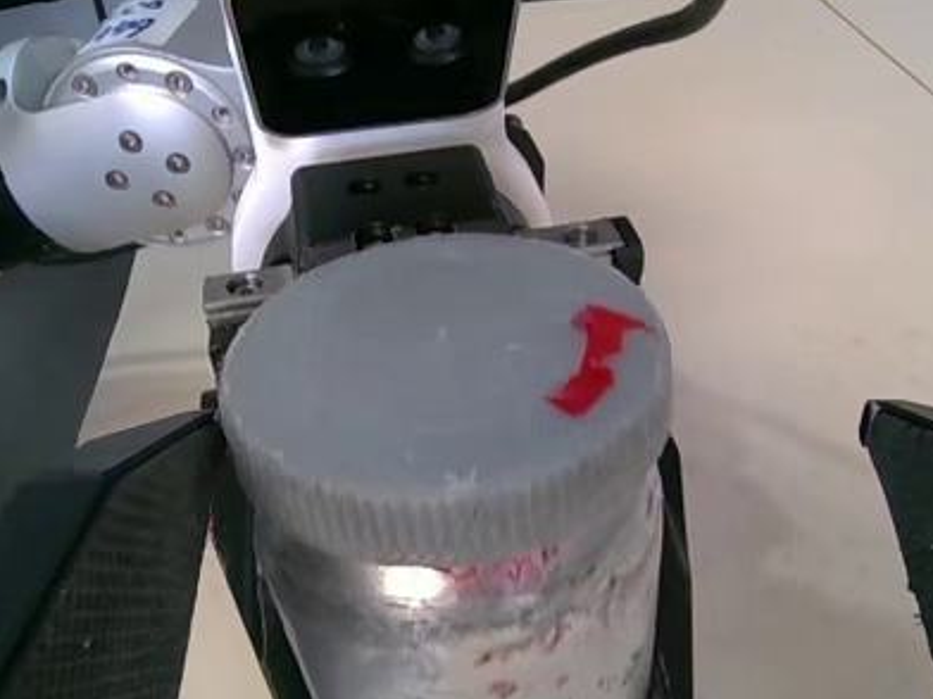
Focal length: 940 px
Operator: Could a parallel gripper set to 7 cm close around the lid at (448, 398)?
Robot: Yes
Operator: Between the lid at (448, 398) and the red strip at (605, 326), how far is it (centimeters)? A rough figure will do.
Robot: 2 cm
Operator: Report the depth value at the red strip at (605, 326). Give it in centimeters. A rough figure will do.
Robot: 10 cm
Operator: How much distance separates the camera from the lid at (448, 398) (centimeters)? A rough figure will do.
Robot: 9 cm
